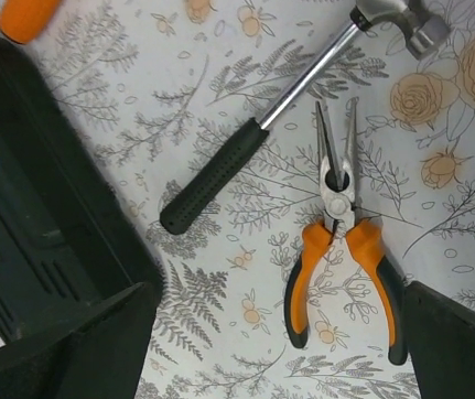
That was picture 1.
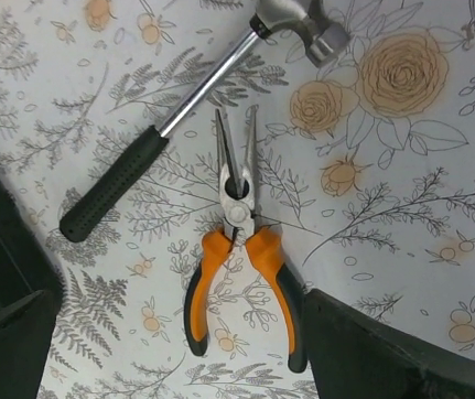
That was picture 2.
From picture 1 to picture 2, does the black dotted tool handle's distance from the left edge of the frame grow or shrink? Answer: shrink
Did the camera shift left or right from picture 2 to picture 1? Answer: left
